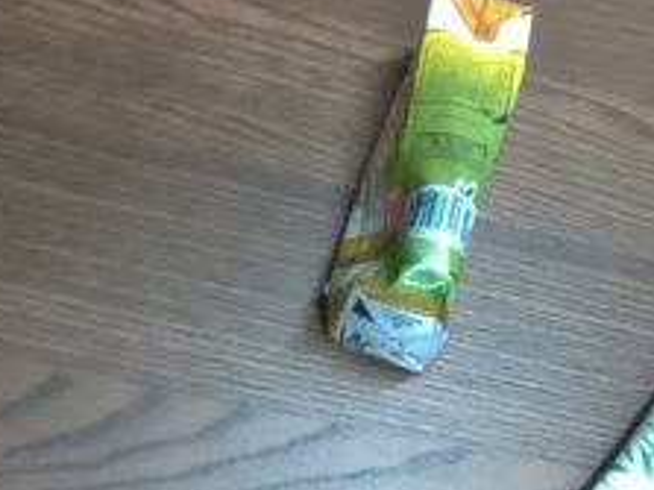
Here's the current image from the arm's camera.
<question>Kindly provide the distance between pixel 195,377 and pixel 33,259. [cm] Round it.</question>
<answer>About 7 cm.</answer>
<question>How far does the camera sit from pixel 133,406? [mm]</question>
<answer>About 338 mm.</answer>
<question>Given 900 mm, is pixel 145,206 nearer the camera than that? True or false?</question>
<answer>True.</answer>
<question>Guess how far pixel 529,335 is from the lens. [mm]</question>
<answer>About 364 mm.</answer>
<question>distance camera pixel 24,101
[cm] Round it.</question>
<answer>About 37 cm.</answer>
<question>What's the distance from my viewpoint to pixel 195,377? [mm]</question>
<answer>About 344 mm.</answer>
